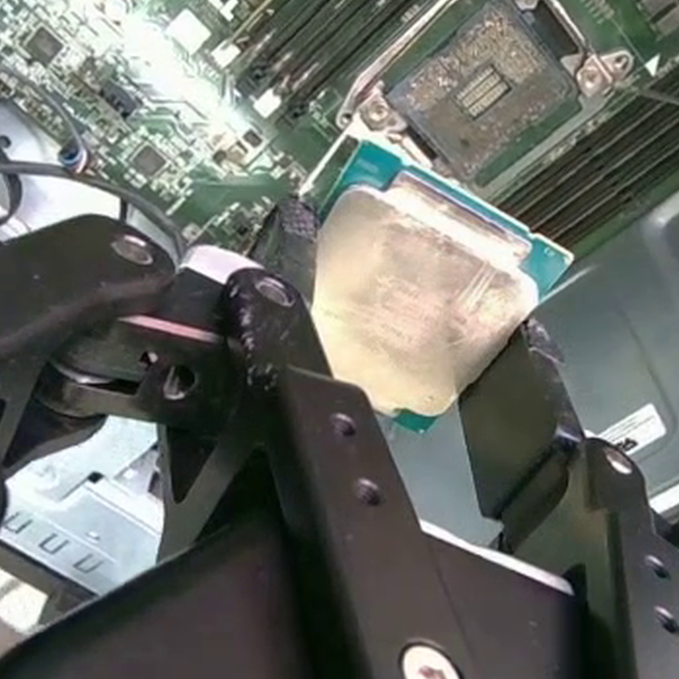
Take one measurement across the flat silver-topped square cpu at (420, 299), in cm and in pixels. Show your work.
Real size ≈ 4.1 cm
Edge pixels: (318, 238), (502, 348)
Apparent size = √((502 - 318)² + (348 - 238)²) = 214 px
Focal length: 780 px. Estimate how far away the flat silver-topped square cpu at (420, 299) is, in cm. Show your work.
Distance = focal length · real size / apparent size = 780 · 4.1 / 214 = 14.9 cm
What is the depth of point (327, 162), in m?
0.325
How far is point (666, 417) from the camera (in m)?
0.260
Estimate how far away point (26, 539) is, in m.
0.346
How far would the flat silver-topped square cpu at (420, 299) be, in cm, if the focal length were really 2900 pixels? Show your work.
Distance = focal length · real size / apparent size = 2900 · 4.1 / 214 = 55.6 cm
